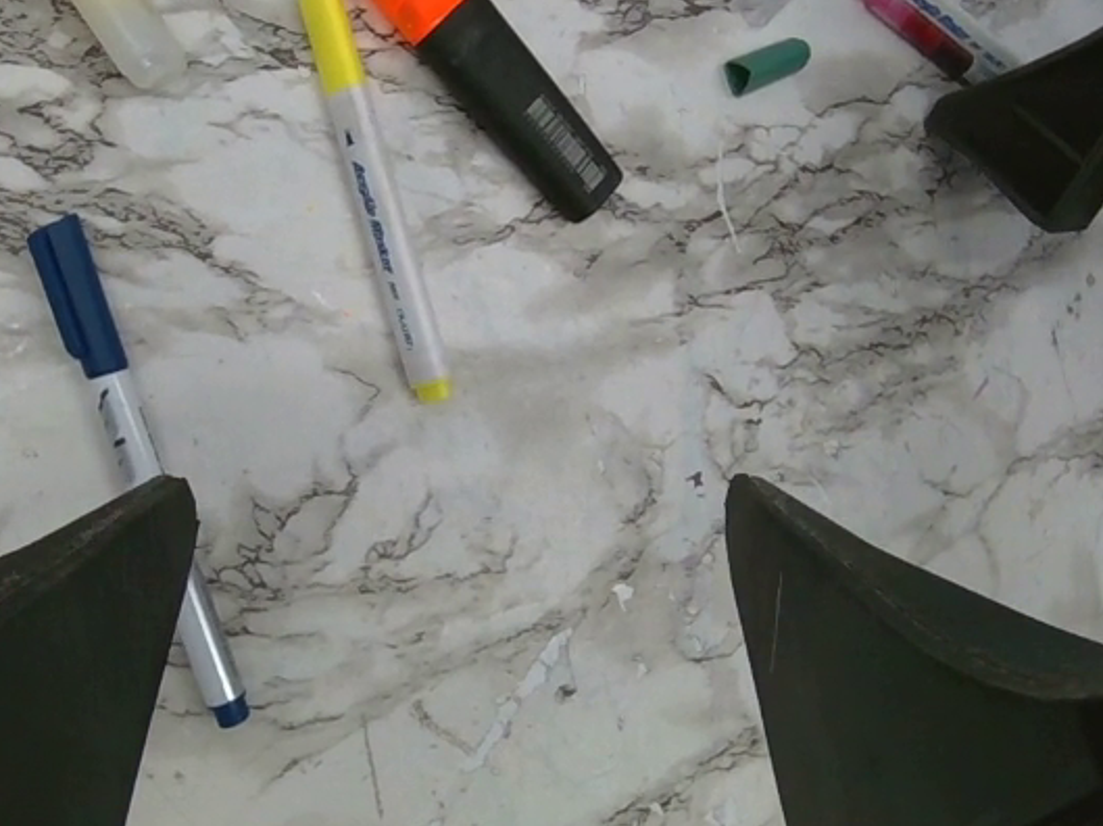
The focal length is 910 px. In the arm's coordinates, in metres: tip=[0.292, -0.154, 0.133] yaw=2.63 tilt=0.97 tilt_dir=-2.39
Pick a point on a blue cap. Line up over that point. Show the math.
Blue cap: pixel (55, 240)
Spot straight below the gripper: (307, 462)
Error right in the picture ≈ -0.065 m
Error up in the picture ≈ 0.057 m
Picture right, in the arm's axes = (cos(yaw), sin(yaw)) = (cos(2.63), sin(2.63)) = (-0.872, 0.490)
Picture up, in the arm's axes = (-sin(yaw), cos(yaw)) = (-0.490, -0.872)
Move = error right · picture right + error up · picture up = -0.065 · (-0.872, 0.490) + 0.057 · (-0.490, -0.872) = (0.029, -0.082) m
New position = tip + move = (0.292, -0.154) + (0.029, -0.082) = (0.321, -0.236) m
Distance to move = √(0.029² + (-0.082)²) = 0.087 m
Lined up before moving (within 0.02 m)? 0.087 ≥ 0.02, so no
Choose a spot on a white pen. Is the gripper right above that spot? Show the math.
White pen: pixel (320, 1)
Spot straight below the gripper: (307, 462)
Error right in the picture ≈ 0.001 m
Error up in the picture ≈ 0.128 m
Picture right, in the arm's axes = (cos(yaw), sin(yaw)) = (cos(2.63), sin(2.63)) = (-0.872, 0.490)
Picture up, in the arm's axes = (-sin(yaw), cos(yaw)) = (-0.490, -0.872)
Move = error right · picture right + error up · picture up = 0.001 · (-0.872, 0.490) + 0.128 · (-0.490, -0.872) = (-0.064, -0.111) m
New position = tip + move = (0.292, -0.154) + (-0.064, -0.111) = (0.228, -0.265) m
Distance to move = √((-0.064)² + (-0.111)²) = 0.128 m
Lined up (within 0.02 m)? 0.128 ≥ 0.02, so no
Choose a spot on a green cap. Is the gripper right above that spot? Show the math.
Green cap: pixel (772, 63)
Spot straight below the gripper: (307, 462)
Error right in the picture ≈ 0.157 m
Error up in the picture ≈ 0.134 m
Picture right, in the arm's axes = (cos(yaw), sin(yaw)) = (cos(2.63), sin(2.63)) = (-0.872, 0.490)
Picture up, in the arm's axes = (-sin(yaw), cos(yaw)) = (-0.490, -0.872)
Move = error right · picture right + error up · picture up = 0.157 · (-0.872, 0.490) + 0.134 · (-0.490, -0.872) = (-0.203, -0.040) m
New position = tip + move = (0.292, -0.154) + (-0.203, -0.040) = (0.089, -0.194) m
Distance to move = √((-0.203)² + (-0.040)²) = 0.207 m
Lined up (within 0.02 m)? 0.207 ≥ 0.02, so no
